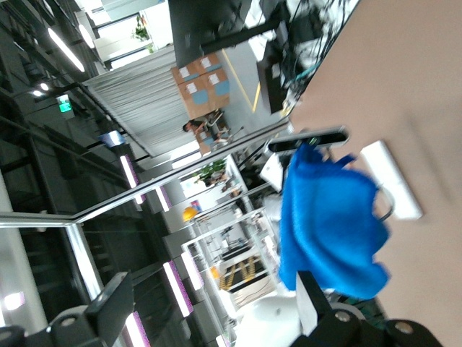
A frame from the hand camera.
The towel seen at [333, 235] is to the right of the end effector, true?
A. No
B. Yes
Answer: B. Yes
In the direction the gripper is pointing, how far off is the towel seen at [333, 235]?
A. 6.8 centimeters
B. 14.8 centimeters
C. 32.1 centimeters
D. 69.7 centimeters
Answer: A. 6.8 centimeters
